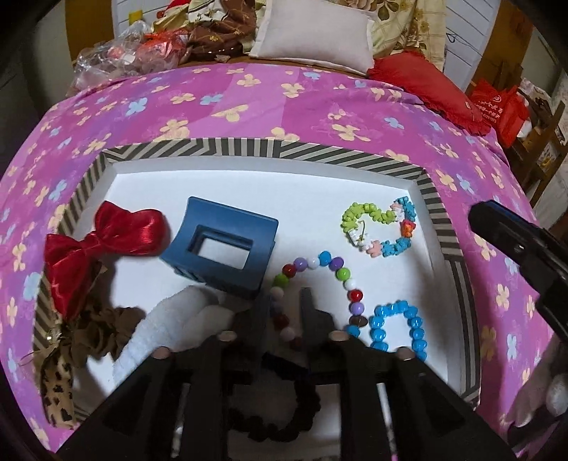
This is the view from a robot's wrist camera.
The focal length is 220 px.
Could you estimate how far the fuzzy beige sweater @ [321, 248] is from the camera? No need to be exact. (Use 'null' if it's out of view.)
null
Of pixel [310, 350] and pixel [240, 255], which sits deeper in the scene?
Pixel [240, 255]
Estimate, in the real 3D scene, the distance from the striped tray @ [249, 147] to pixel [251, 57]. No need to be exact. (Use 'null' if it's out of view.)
60 cm
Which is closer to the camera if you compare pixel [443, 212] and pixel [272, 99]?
Pixel [443, 212]
